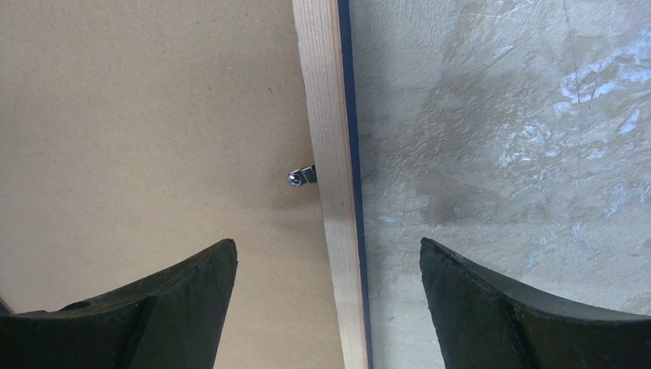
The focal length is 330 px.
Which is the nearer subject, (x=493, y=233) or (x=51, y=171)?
(x=493, y=233)

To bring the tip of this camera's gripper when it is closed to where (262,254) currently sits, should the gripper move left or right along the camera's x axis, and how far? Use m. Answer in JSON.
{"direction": "left", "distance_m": 0.038}

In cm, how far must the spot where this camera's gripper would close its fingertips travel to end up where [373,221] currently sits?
3.1

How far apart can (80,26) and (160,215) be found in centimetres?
10.2

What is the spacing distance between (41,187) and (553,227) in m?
0.29

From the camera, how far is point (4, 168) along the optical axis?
0.20 metres

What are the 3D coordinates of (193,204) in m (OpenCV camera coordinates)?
(-0.077, 0.008, 0.185)

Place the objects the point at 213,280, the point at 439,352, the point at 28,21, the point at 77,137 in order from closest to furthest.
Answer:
the point at 213,280 → the point at 28,21 → the point at 77,137 → the point at 439,352

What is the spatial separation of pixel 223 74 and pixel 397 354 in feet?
0.65

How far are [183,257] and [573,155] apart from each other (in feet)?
0.70

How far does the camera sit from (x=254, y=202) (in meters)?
0.18

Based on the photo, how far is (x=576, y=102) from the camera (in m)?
0.12

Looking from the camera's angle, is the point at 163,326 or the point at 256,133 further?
the point at 256,133

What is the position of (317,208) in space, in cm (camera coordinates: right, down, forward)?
(-0.7, 1.0, 16.9)

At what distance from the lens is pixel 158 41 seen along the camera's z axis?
0.14 m

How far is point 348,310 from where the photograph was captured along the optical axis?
0.18 m

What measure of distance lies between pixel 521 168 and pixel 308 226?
102 millimetres

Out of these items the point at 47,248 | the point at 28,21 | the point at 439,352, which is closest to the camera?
the point at 28,21

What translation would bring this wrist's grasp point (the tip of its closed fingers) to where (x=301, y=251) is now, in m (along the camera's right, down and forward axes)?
(-0.015, 0.009, 0.039)

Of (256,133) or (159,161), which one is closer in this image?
(256,133)

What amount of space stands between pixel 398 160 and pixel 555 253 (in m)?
0.09

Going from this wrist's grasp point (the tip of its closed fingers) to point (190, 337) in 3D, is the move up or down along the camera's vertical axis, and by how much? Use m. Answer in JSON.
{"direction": "down", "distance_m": 0.018}

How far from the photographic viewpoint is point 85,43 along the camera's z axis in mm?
146

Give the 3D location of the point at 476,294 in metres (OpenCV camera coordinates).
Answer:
(0.039, 0.029, 0.090)

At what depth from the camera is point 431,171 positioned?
0.14 metres

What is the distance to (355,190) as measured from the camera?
0.462 feet

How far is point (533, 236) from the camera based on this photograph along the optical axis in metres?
0.15
